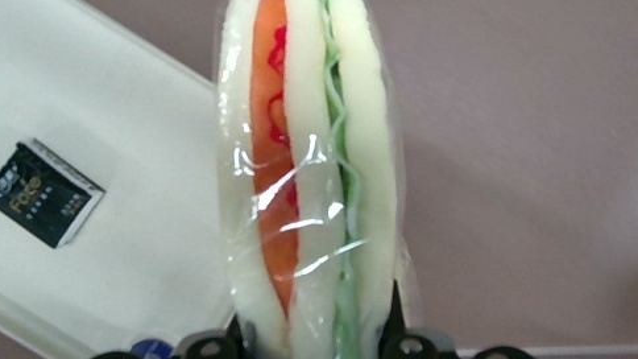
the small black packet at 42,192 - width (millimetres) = 74
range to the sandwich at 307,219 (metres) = 0.13
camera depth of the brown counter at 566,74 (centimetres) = 41
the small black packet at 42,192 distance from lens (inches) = 15
